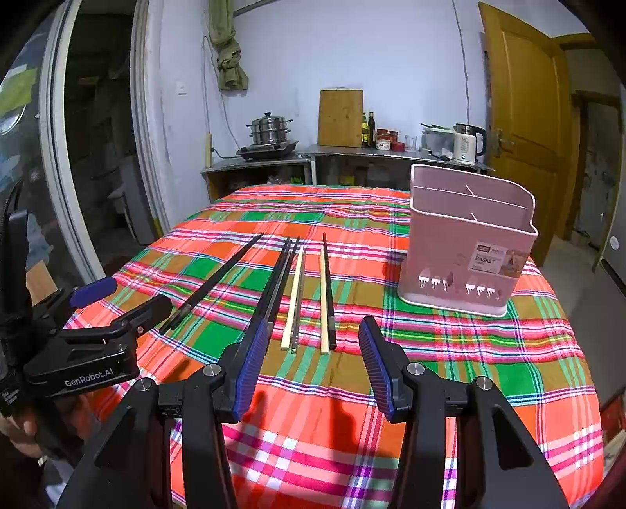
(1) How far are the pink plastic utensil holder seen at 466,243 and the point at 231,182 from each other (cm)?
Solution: 163.5 centimetres.
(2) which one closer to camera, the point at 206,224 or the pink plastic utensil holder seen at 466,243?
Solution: The pink plastic utensil holder seen at 466,243.
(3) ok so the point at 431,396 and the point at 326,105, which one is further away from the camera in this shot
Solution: The point at 326,105.
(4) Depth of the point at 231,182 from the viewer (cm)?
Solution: 156.7 centimetres.
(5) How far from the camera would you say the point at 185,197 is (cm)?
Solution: 133.0 centimetres.
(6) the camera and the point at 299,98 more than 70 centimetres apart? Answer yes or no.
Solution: Yes.
